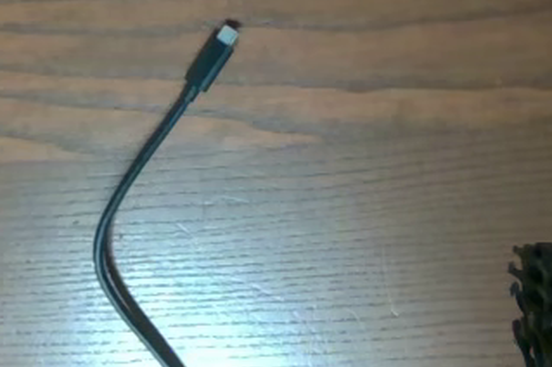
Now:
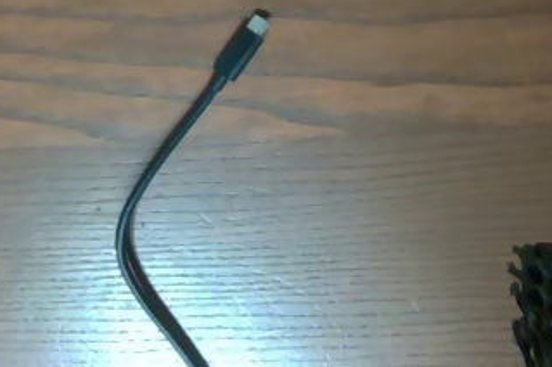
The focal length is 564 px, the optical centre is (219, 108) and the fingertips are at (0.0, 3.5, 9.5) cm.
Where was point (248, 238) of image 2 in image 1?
[225, 246]
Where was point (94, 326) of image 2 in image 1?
[76, 338]
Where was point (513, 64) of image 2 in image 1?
[485, 67]
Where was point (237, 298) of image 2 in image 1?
[217, 307]
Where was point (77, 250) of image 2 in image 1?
[56, 263]
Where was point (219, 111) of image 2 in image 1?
[192, 121]
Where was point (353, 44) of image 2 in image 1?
[325, 51]
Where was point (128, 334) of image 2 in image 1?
[111, 345]
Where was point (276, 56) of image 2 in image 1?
[247, 65]
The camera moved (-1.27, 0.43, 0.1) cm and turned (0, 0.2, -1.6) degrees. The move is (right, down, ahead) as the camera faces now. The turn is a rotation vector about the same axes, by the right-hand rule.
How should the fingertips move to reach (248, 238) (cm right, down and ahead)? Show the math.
Match in image 1: (225, 246)
Lens distortion: small
With the camera's turn undone = (225, 246) rotated by (0, -0.2, 1.6) degrees = (219, 246)
Disparity in x = 219 - 248 = -29 px
Pixels from centre = 219 - 219 = 0 px
Depth = (focal length * move right - pixels from centre * move ahead) / disparity = (564 * (-1.27) - 0 * 0.1) / (-29) = (-716.28 - 0) / (-29) = -716.28 / (-29) = 24.7 cm
Right of the camera = (x - centre x) * depth / focal length = (248 - 219) * 24.7 / 564 = 1.3 cm
Down from the camera = (y - centre y) * depth / focal length = (238 - 108) * 24.7 / 564 = 5.7 cm
Offset = (right, down, depth) - fingertips = (1.3, 5.7, 24.7) - (0.0, 3.5, 9.5) = (1.3, 2.2, 15.2) cm
If I closed now, would that point be between the fingertips? no
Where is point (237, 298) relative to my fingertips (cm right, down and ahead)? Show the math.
Match in image 1: (217, 307)
Lens distortion: small
With the camera's turn undone = (217, 307) rotated by (0, -0.2, 1.6) degrees = (209, 307)
Disparity in x = 209 - 237 = -28 px
Pixels from centre = 209 - 219 = -10 px
Depth = (focal length * move right - pixels from centre * move ahead) / disparity = (564 * (-1.27) - (-10) * 0.1) / (-28) = (-716.28 - (-1)) / (-28) = -715.28 / (-28) = 25.5 cm
Right of the camera = (x - centre x) * depth / focal length = (237 - 219) * 25.5 / 564 = 0.8 cm
Down from the camera = (y - centre y) * depth / focal length = (298 - 108) * 25.5 / 564 = 8.6 cm
Offset = (right, down, depth) - fingertips = (0.8, 8.6, 25.5) - (0.0, 3.5, 9.5) = (0.8, 5.1, 16.0) cm
If I closed now, would that point be between the fingertips? no
